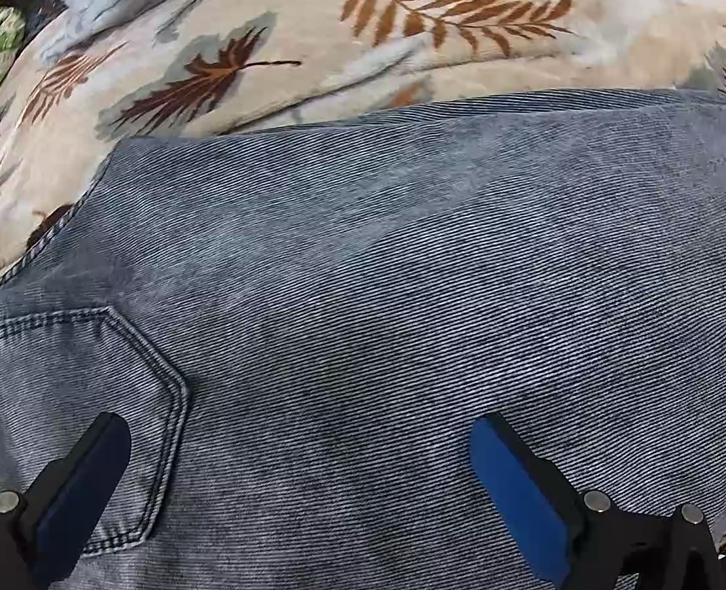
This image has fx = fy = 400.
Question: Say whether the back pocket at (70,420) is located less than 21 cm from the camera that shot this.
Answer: Yes

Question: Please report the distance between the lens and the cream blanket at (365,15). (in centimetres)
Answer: 21.7 cm

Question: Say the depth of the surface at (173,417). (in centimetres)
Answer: 12.5 cm

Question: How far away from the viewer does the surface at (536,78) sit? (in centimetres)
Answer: 17.0 cm

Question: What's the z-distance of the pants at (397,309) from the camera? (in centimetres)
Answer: 12.6 cm

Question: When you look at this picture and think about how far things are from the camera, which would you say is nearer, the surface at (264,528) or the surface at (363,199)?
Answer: The surface at (264,528)

